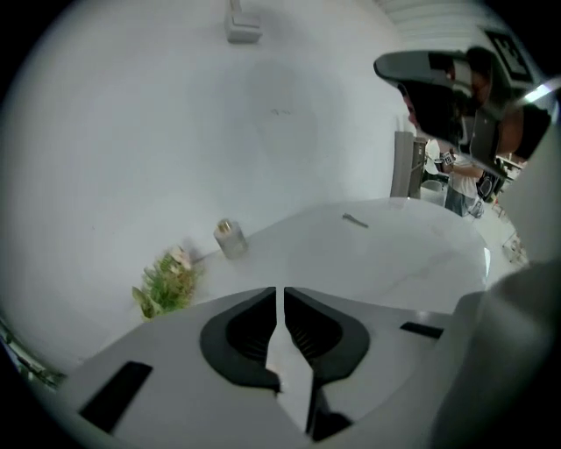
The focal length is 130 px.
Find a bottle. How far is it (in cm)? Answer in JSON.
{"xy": [230, 237], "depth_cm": 29.3}
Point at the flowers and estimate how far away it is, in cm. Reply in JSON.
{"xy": [166, 282], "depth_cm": 19.4}
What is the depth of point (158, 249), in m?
0.269
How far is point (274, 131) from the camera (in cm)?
31.2
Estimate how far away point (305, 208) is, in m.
0.460
